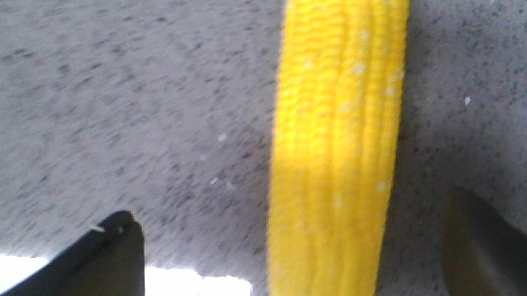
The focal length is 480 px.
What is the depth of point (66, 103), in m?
0.221
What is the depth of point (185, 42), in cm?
22.8
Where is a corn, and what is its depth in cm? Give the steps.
Pixel: (343, 39)
Edge pixels: (272, 144), (394, 154)
Size in pixels = √((394 − 272)² + (154 − 144)²) = 122 px
Actual size ≈ 4.8 cm
Distance from the camera = focal length × actual size ÷ size in pixels = 480 × 4.8 ÷ 122 = 18.9 cm
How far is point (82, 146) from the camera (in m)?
0.219
